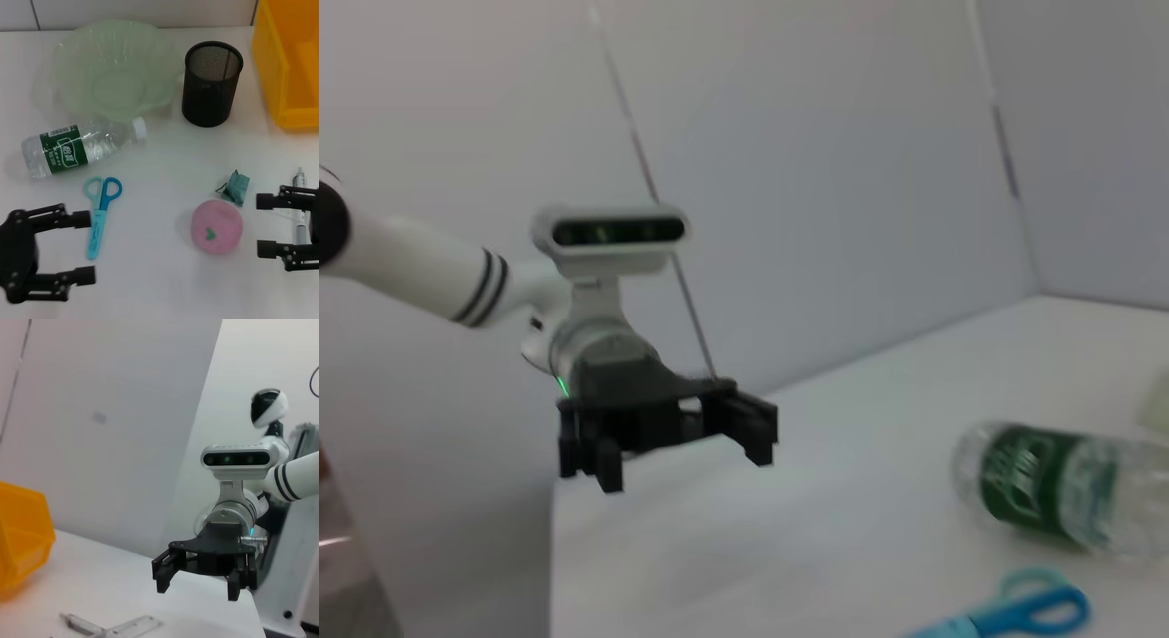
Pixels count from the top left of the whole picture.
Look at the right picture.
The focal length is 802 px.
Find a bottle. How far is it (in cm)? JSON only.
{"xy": [1063, 485], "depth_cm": 43.6}
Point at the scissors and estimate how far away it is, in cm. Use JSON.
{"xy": [1008, 611], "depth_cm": 43.1}
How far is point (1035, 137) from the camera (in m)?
0.923
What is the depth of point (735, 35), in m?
0.855
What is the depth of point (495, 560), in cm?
90.2
